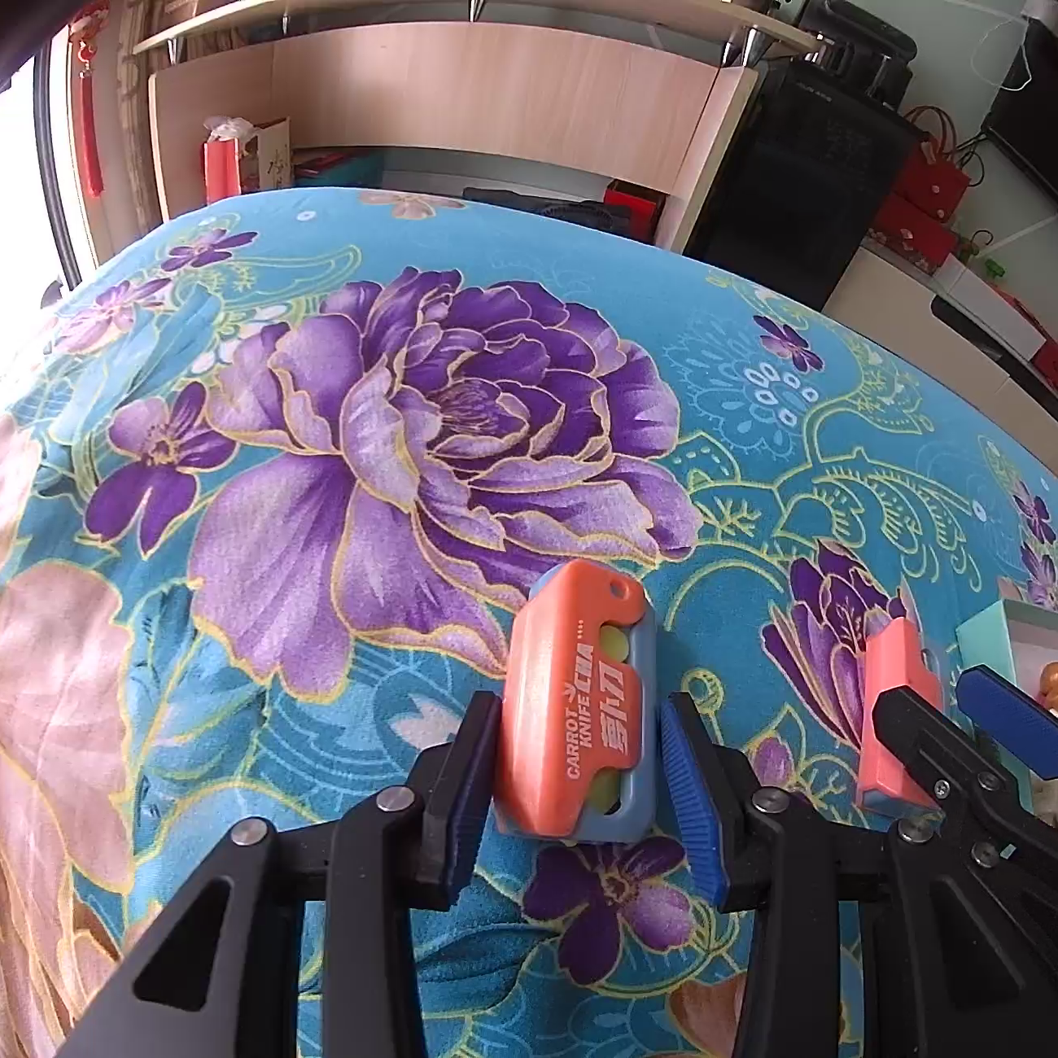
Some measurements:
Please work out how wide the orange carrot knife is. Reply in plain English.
roughly 37 mm
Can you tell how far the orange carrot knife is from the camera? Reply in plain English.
It's 109 mm away.
